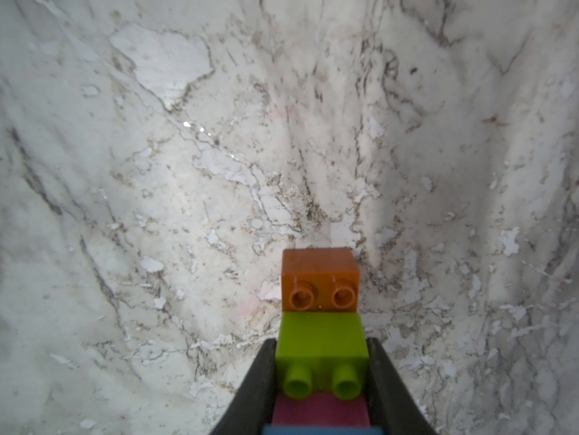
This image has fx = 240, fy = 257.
Question for the scene: gripper goes 0.03 m ahead in its facing direction — is the lego at column 319, row 270 still beyond it?
=> No.
Compute the displacement from the fingertips to the lime green brick at column 321, row 354 in the end-effector frame.
=> Right 0.002 m, up 0.015 m and back 0.010 m.
For the lego at column 319, row 270, what's the left/right correction for the gripper?
=> Right 0.001 m.
